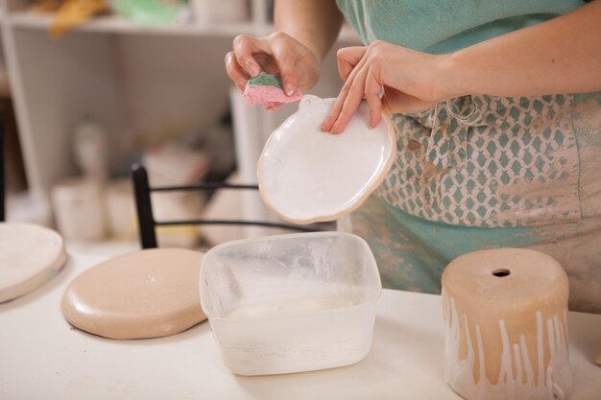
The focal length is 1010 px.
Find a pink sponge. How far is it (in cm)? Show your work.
Pixel: (268, 92)
Opposite edges: (244, 88), (300, 97)
Size in pixels = √((300 - 244)² + (97 - 88)²) = 57 px
Physical size ≈ 6.3 cm
Depth = focal length · physical size / size in pixels = 1010 · 6.3 / 57 = 111.6 cm
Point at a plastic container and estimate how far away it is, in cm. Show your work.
Pixel: (290, 301)
Opposite edges: (204, 307), (380, 294)
Size in pixels = √((380 - 204)² + (307 - 294)²) = 176 px
Physical size ≈ 19.9 cm
Depth = focal length · physical size / size in pixels = 1010 · 19.9 / 176 = 114.2 cm
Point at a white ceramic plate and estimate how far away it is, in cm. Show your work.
Pixel: (323, 163)
Opposite edges: (260, 192), (393, 131)
Size in pixels = √((393 - 260)² + (192 - 131)²) = 146 px
Physical size ≈ 15.5 cm
Depth = focal length · physical size / size in pixels = 1010 · 15.5 / 146 = 107.2 cm
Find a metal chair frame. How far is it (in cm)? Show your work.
Pixel: (151, 222)
Opposite edges: (135, 202), (322, 229)
Size in pixels = √((322 - 135)² + (229 - 202)²) = 189 px
Physical size ≈ 25.3 cm
Depth = focal length · physical size / size in pixels = 1010 · 25.3 / 189 = 135.2 cm
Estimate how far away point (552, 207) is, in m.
1.124
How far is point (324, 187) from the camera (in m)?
1.064
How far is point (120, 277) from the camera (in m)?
1.188
